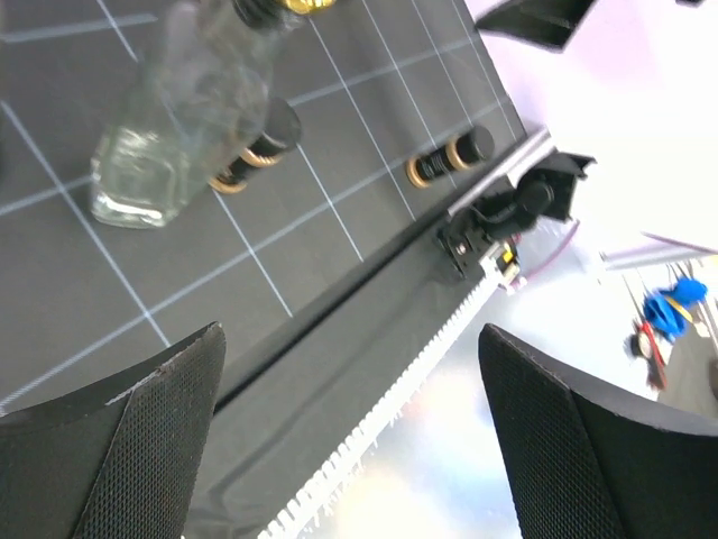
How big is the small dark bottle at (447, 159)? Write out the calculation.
Physical size ≈ 10.9 cm
Opposite edges: (409, 179), (492, 137)
Apparent size = √((492 − 409)² + (179 − 137)²) = 93 px
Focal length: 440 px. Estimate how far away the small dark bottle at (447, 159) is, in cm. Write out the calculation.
Depth = focal length × physical size / apparent size = 440 × 10.9 / 93 = 51.6 cm
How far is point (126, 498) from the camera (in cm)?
7.6
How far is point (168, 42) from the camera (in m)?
0.182
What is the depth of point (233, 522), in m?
0.346
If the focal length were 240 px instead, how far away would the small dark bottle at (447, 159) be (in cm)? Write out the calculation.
Depth = focal length × physical size / apparent size = 240 × 10.9 / 93 = 28.1 cm
